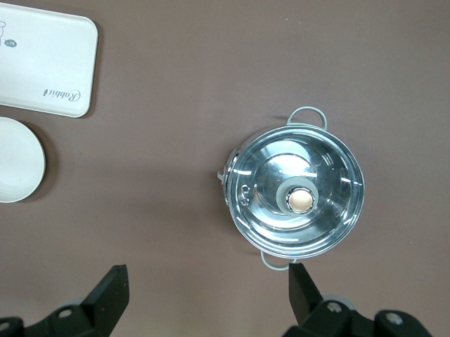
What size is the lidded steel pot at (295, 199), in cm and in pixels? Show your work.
Actual size ≈ 24.5 cm
Opposite edges: (236, 225), (353, 155)
Apparent size = √((353 - 236)² + (225 - 155)²) = 136 px
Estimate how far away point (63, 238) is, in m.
0.66
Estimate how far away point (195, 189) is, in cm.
62.4
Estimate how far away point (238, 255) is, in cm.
63.5
